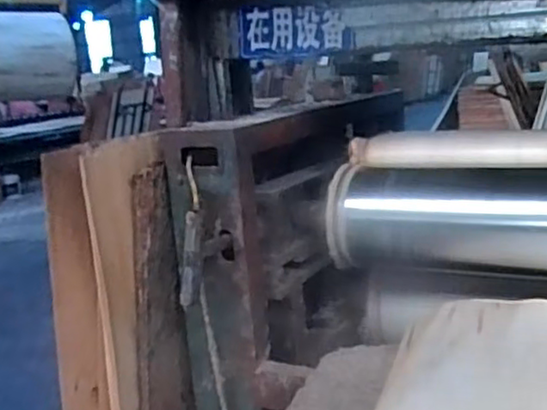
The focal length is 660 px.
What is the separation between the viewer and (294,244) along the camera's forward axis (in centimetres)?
146.3

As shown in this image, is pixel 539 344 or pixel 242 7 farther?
pixel 242 7

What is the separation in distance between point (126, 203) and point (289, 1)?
0.487 m

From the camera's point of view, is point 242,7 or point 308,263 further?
point 308,263

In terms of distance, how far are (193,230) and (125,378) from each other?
354 millimetres

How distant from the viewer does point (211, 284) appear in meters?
1.279

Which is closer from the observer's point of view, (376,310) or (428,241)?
(428,241)

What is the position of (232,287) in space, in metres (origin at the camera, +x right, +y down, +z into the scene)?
(-0.078, 0.158, 1.274)

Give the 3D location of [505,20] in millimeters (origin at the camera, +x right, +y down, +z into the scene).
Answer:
(380, -303, 1068)

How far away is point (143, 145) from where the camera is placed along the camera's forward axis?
1303 millimetres

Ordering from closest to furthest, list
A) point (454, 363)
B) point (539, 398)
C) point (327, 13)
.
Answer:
1. point (539, 398)
2. point (454, 363)
3. point (327, 13)

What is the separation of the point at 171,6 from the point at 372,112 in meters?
0.914

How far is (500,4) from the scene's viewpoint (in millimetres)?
1066

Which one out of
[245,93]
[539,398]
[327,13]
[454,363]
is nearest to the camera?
[539,398]

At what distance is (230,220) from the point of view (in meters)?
1.255

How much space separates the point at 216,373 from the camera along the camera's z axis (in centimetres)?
130.5

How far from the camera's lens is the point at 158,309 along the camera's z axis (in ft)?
4.386

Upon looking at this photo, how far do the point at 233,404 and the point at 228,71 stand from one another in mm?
667

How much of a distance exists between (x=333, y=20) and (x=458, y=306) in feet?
1.887

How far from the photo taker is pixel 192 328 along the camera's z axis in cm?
131.6

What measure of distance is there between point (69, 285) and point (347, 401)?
0.576 metres

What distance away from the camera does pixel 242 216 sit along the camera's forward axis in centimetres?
125.7

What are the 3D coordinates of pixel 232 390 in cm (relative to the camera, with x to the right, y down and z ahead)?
(-8.0, 36.5, 131.1)
